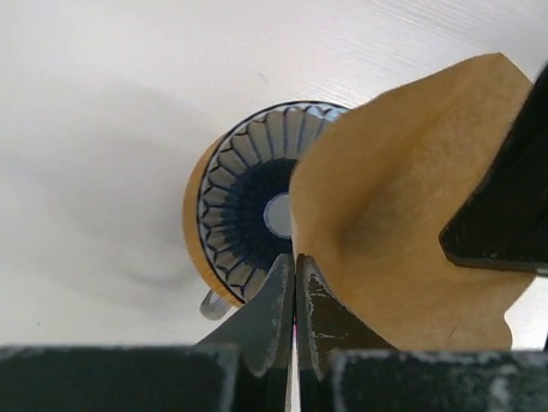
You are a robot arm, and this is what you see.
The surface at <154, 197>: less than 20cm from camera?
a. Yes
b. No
b. No
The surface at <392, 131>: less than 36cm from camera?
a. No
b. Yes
b. Yes
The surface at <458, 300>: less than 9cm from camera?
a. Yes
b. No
b. No
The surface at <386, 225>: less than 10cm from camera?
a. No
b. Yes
a. No
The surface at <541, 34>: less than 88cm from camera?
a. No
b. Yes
b. Yes
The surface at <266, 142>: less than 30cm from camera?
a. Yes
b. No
a. Yes
